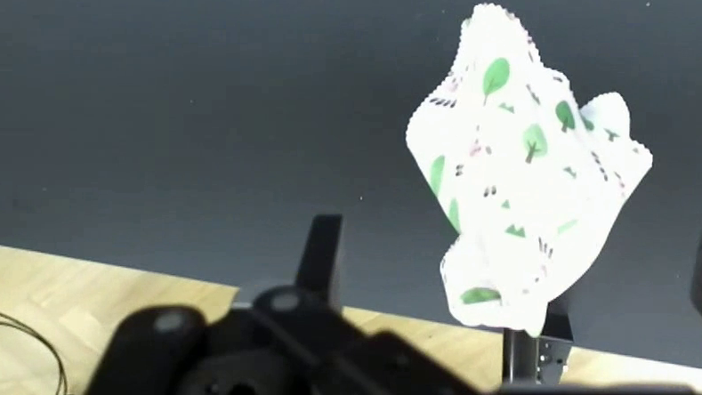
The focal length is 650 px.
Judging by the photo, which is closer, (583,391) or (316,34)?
(583,391)

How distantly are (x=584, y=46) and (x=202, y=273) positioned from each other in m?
0.416

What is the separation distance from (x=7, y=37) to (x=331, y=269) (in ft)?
1.741

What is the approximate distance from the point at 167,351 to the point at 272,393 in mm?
24

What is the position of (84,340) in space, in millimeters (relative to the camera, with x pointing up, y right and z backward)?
(-375, -701, -1805)

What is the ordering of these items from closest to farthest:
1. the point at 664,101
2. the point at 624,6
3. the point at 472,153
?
the point at 472,153, the point at 624,6, the point at 664,101

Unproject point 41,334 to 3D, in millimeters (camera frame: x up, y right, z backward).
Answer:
(-362, -817, -1819)

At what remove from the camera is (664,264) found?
22.93 inches

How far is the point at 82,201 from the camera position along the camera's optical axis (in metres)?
0.634

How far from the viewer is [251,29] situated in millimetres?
522

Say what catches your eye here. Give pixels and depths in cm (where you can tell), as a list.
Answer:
- cloth (520,173): 24.8 cm
- stand (520,357)

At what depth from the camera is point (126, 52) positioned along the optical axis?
549 millimetres

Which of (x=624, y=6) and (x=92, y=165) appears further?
(x=92, y=165)

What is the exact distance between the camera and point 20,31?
21.76 inches

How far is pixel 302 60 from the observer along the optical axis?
20.84 inches

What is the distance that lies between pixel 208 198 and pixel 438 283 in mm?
230

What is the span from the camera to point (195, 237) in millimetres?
639

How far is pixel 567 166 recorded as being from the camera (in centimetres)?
25.3
